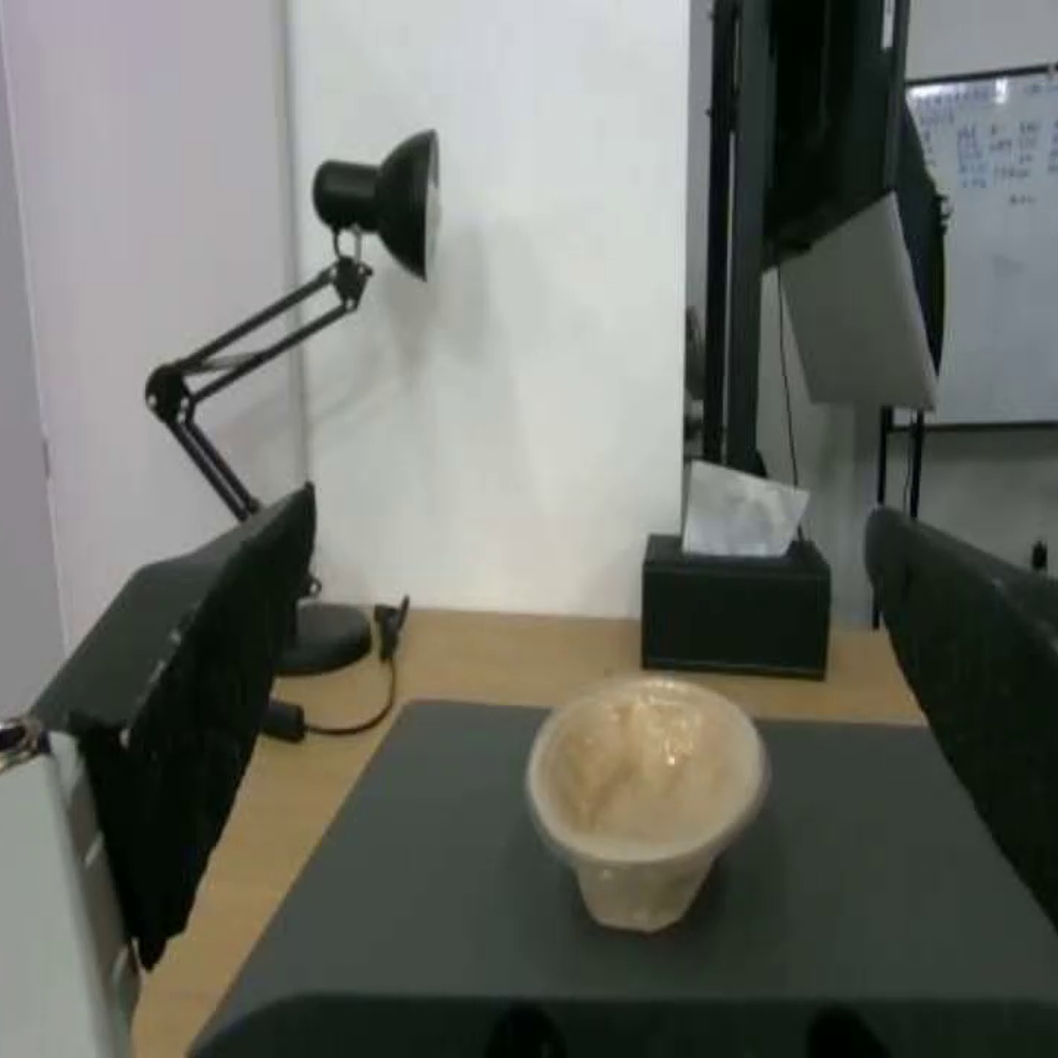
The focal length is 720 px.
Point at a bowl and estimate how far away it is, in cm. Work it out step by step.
Pixel: (647, 792)
Endpoints: (542, 724), (722, 854)
Size in the image = √((722 − 542)² + (854 − 724)²) = 222 px
True size ≈ 14.9 cm
Distance = focal length × true size ÷ size in the image = 720 × 14.9 ÷ 222 = 48.3 cm
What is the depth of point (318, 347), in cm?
100.2
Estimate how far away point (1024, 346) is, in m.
2.594
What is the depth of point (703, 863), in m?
0.404
